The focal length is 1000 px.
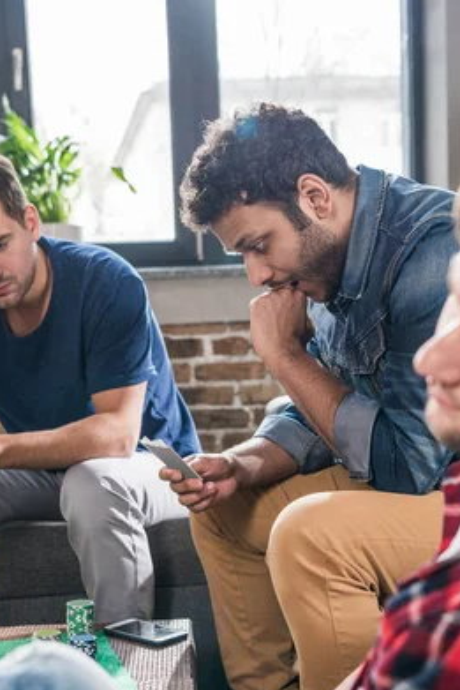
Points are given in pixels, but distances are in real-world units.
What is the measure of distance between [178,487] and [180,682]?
0.52 meters

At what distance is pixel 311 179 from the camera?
184 cm

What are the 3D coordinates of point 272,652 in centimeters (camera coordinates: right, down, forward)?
(9, 63, 201)

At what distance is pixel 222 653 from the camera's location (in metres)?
2.06

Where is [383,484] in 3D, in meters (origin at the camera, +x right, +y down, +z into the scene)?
(0.27, 0.24, 1.74)

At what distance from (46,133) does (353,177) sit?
194cm

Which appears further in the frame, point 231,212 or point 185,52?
point 185,52

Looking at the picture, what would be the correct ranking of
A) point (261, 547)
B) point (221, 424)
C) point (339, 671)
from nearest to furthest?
point (339, 671)
point (261, 547)
point (221, 424)

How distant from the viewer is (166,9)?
3.53 meters

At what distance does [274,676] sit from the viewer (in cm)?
201

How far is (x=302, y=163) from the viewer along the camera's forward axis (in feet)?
6.04

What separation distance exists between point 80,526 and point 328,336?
672 millimetres

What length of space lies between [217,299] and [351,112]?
874 millimetres

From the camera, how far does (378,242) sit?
182cm

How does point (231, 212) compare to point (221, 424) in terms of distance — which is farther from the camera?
point (221, 424)

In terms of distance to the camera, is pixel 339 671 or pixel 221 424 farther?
pixel 221 424

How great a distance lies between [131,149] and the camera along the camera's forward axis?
11.8 feet

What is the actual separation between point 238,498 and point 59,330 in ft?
2.18

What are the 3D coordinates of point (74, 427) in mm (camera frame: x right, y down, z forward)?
(-354, 189, 2269)

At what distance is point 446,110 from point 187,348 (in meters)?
1.16

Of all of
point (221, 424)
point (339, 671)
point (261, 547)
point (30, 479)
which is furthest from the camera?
point (221, 424)

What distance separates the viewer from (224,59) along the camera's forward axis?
3.58m

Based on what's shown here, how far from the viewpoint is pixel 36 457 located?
227 cm
